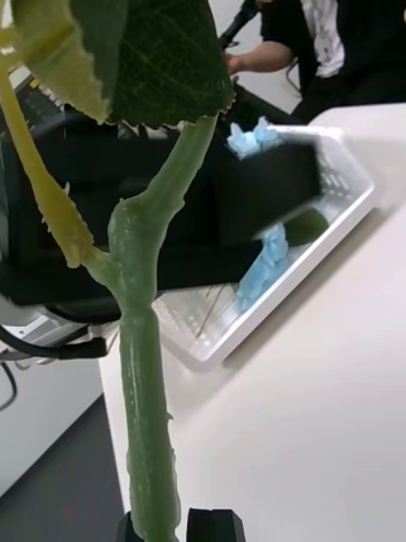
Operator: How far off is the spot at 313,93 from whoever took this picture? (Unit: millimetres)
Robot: ~1618 millimetres.
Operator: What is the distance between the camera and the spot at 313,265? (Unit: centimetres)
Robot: ~66.6 centimetres.
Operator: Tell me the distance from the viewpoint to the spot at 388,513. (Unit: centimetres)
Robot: ~39.4 centimetres.
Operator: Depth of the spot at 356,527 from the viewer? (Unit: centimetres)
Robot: ~40.5 centimetres.
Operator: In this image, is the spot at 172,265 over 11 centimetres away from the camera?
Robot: Yes.
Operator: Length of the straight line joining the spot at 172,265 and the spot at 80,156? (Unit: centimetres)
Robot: ~5.4 centimetres.
